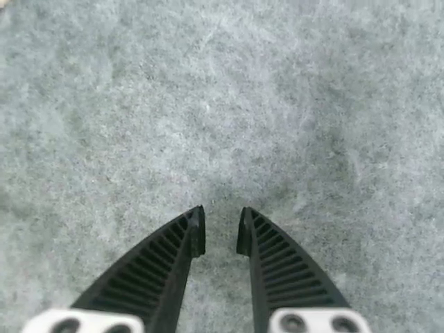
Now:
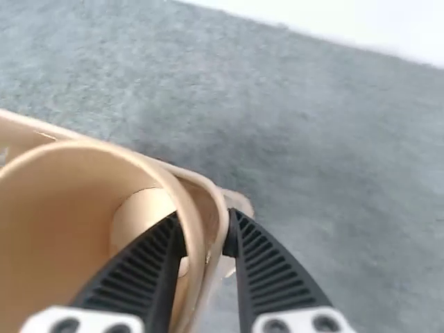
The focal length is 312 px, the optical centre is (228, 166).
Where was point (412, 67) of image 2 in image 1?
out of view
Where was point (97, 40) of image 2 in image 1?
out of view
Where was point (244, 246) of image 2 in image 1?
on the gripper
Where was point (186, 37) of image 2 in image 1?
out of view
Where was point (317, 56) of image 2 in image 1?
out of view
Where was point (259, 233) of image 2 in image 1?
on the gripper
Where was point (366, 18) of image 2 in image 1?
out of view
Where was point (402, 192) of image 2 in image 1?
out of view
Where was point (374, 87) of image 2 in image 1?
out of view
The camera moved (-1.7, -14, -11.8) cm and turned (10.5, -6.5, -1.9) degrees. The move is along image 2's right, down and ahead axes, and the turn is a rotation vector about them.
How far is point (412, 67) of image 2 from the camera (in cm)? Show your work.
Match in image 1: out of view, so can't triangulate
Depth by eye ≈ 34.9 cm
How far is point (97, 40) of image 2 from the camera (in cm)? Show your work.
Match in image 1: out of view, so can't triangulate
Depth by eye ≈ 34.1 cm
